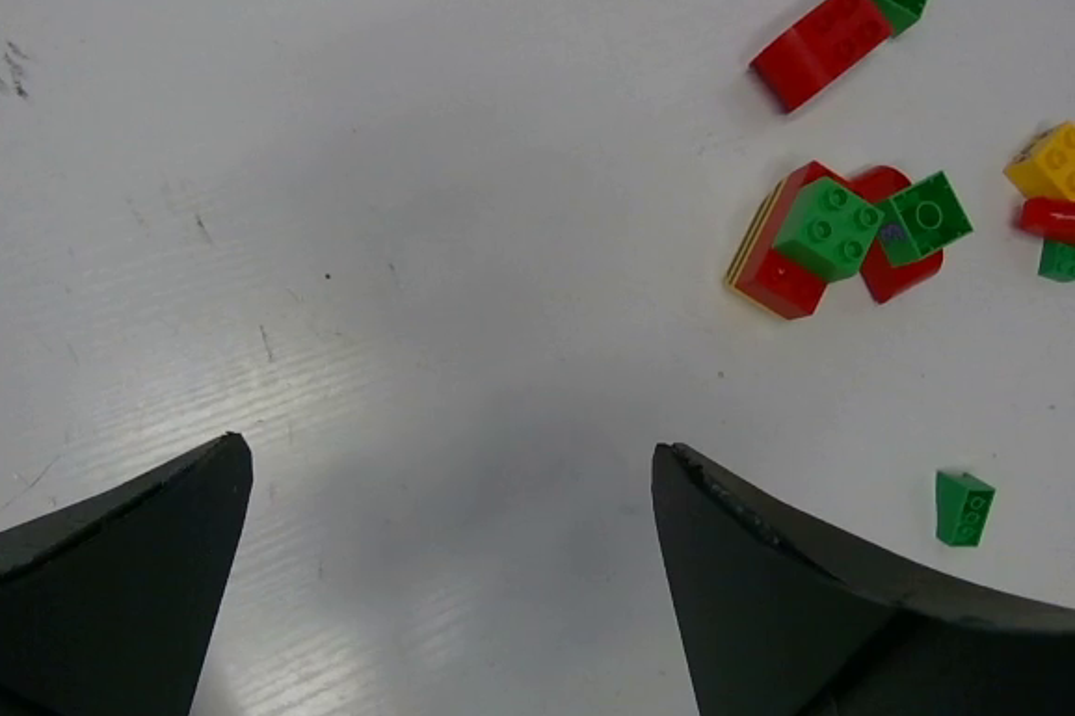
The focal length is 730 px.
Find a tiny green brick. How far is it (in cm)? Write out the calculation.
Position in the image: (960, 493)
Edge pixels: (965, 473), (965, 545)
Size in pixels = 545 - 473 = 72 px
True size ~ 3.6 cm
Depth = focal length * true size / size in pixels = 730 * 3.6 / 72 = 36.5 cm
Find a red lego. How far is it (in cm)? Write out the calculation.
Position in the image: (845, 26)
Edge pixels: (800, 19), (843, 73)
Size in pixels = sqrt((843 - 800)**2 + (73 - 19)**2) = 69 px
True size ~ 3.2 cm
Depth = focal length * true size / size in pixels = 730 * 3.2 / 69 = 33.9 cm
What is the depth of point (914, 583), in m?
0.08
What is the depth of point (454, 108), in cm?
34.0
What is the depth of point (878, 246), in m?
0.34
